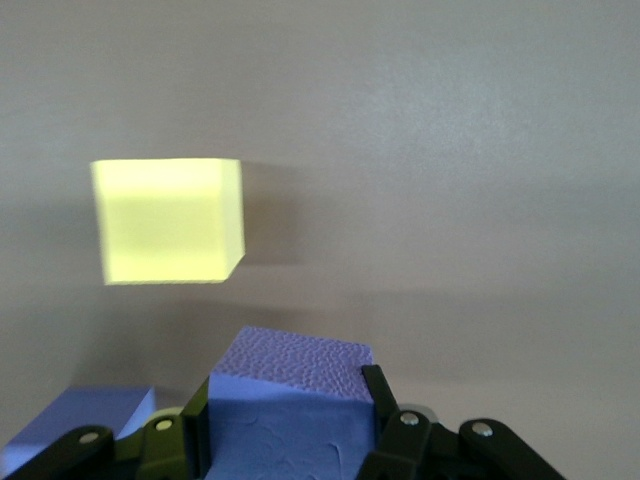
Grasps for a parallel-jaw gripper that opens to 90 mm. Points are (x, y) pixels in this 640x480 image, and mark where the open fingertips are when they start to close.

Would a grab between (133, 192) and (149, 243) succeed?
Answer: No

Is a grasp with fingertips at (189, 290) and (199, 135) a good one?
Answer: Yes

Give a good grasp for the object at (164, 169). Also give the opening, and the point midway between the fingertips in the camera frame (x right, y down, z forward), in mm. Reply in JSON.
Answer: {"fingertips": [[152, 283], [226, 149]], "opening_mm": 90, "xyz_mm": [-77, -13, 222]}

